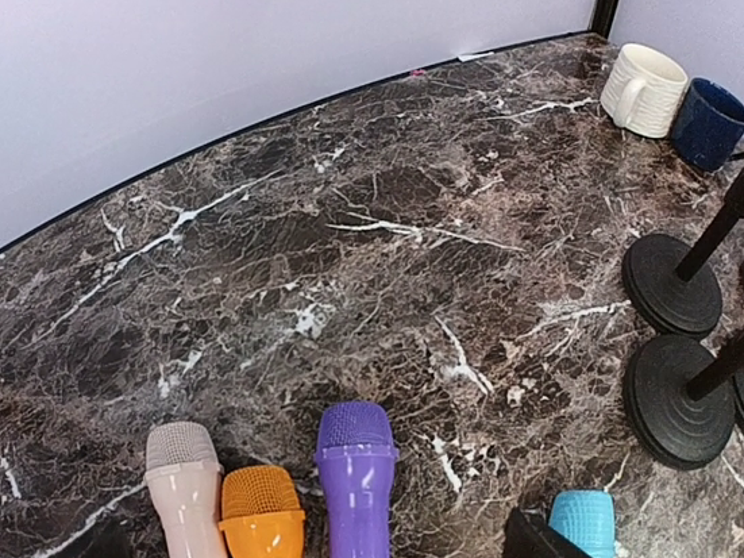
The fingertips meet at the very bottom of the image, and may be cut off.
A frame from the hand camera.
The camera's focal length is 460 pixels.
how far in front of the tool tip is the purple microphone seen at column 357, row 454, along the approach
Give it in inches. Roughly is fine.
About 5 in, forward only.
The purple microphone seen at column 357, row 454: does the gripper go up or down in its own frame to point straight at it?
Go down.
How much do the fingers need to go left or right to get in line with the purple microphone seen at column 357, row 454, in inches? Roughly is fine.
Estimate: 1 in right.
